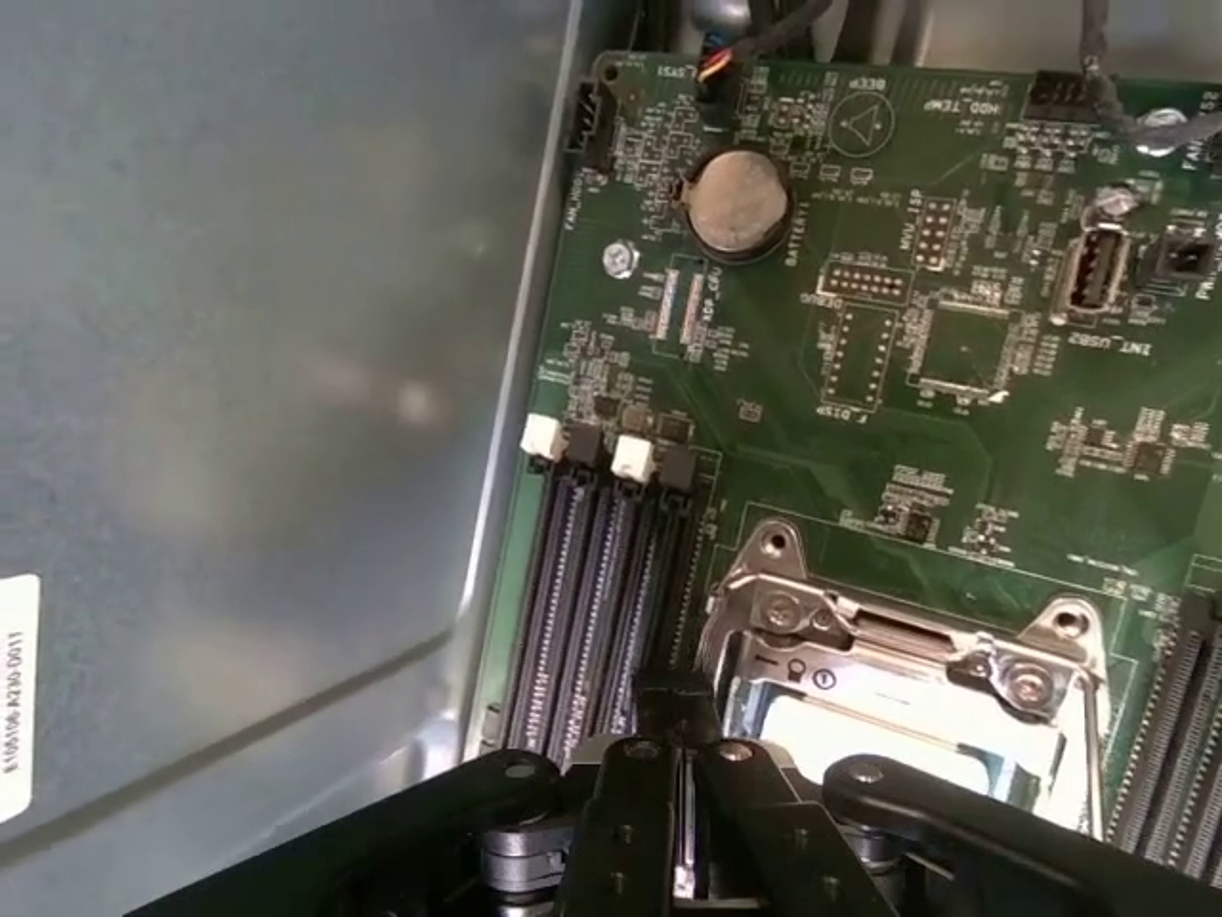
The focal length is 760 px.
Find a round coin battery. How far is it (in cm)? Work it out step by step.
Pixel: (734, 201)
Opposite edges: (712, 152), (763, 253)
Size in the image = √((763 − 712)² + (253 − 152)²) = 113 px
Actual size ≈ 2.3 cm
Distance from the camera = focal length × actual size ÷ size in the image = 760 × 2.3 ÷ 113 = 15.5 cm
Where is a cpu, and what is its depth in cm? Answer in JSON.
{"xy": [860, 734], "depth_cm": 14.6}
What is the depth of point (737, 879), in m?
0.090
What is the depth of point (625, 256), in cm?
16.2
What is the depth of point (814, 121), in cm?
14.8
